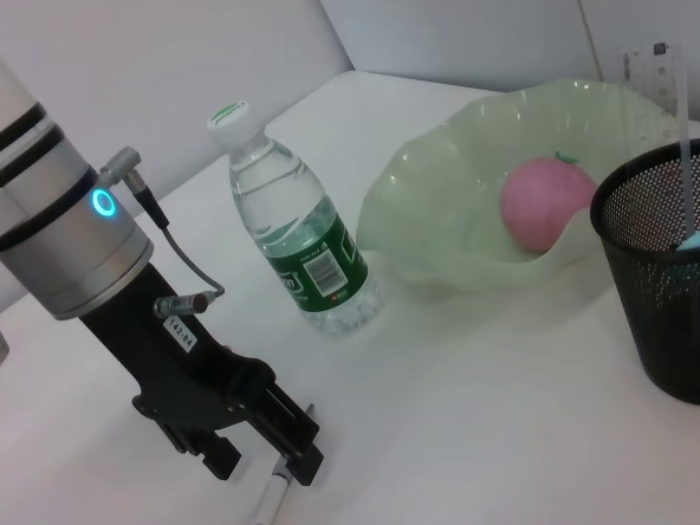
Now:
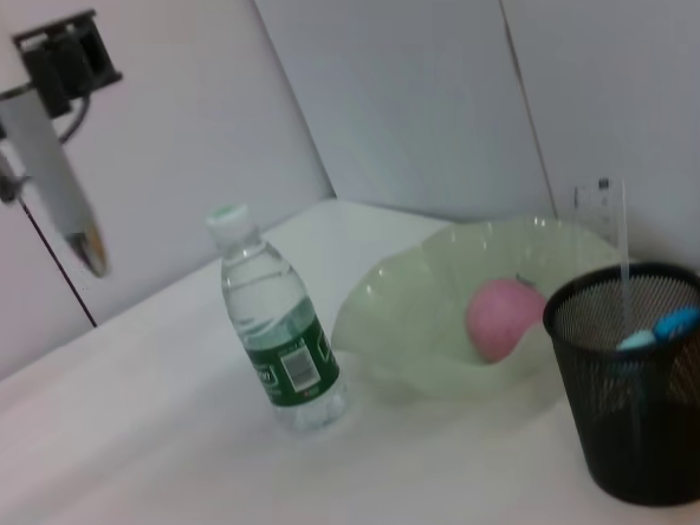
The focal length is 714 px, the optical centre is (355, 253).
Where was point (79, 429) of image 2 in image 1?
hidden
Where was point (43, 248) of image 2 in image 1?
hidden
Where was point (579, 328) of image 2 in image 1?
[632, 217]
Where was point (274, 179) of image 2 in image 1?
[286, 55]
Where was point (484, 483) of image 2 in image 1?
[528, 385]
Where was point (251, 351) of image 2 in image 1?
[272, 259]
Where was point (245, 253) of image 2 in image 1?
[252, 157]
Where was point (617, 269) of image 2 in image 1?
[676, 147]
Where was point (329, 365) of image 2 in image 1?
[356, 266]
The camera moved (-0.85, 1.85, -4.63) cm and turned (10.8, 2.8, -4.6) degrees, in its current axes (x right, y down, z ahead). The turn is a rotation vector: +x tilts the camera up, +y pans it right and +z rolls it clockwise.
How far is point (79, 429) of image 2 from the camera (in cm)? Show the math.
Match in image 1: hidden, so can't triangulate
Estimated depth ≈ 67.4 cm
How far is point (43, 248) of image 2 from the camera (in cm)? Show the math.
Match in image 1: hidden, so can't triangulate
Estimated depth ≈ 85.4 cm
